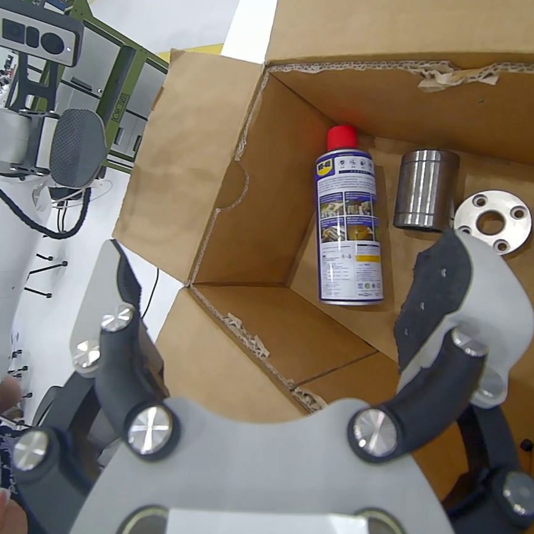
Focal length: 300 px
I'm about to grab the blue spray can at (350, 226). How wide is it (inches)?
Approximately 2.3 inches

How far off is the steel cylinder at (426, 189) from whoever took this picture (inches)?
Approximately 10.4 inches

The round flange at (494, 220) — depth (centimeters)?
Approximately 25.7 centimeters

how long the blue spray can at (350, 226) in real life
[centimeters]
Approximately 18.9 centimeters

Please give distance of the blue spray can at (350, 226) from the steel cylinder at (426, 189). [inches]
Approximately 3.0 inches

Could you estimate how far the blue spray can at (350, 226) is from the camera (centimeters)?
Approximately 28.9 centimeters

